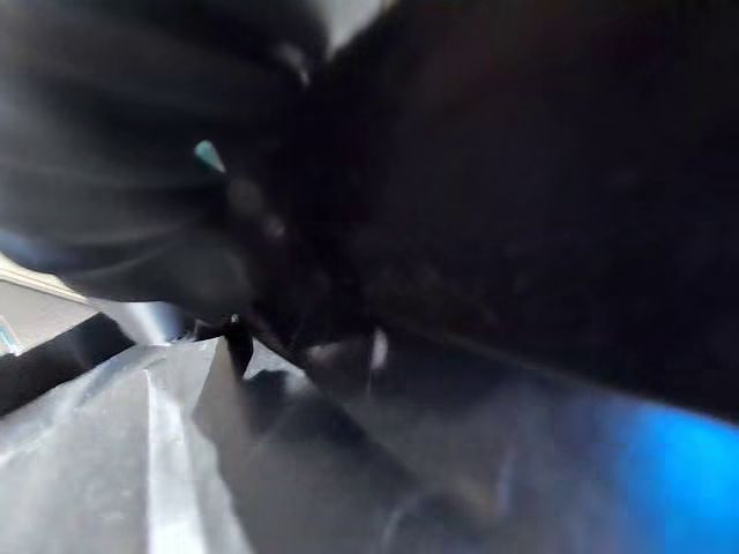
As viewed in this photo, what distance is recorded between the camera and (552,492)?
0.054 meters

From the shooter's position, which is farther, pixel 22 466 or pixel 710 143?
pixel 22 466

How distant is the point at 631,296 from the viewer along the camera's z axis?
0.062 m

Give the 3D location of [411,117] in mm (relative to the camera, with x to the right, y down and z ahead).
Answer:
(9, -31, 60)

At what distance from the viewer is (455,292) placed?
0.243 ft

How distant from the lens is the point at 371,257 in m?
0.077

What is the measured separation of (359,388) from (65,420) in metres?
0.081

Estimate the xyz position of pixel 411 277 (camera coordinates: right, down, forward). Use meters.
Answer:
(0.012, -0.003, 0.076)

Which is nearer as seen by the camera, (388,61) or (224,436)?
(388,61)

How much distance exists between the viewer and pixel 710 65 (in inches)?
2.59

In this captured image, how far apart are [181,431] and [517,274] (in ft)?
0.274

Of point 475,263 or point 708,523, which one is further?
point 475,263

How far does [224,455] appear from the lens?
74 mm

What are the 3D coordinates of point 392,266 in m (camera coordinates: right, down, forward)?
(0.007, -0.006, 0.077)

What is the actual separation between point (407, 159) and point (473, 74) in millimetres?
17

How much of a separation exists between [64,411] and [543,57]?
0.150 metres

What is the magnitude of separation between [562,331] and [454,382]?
0.023 m

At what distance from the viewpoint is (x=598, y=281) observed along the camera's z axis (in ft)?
0.212

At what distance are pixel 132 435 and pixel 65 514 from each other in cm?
1.8

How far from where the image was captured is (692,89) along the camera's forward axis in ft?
0.226

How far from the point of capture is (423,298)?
77mm
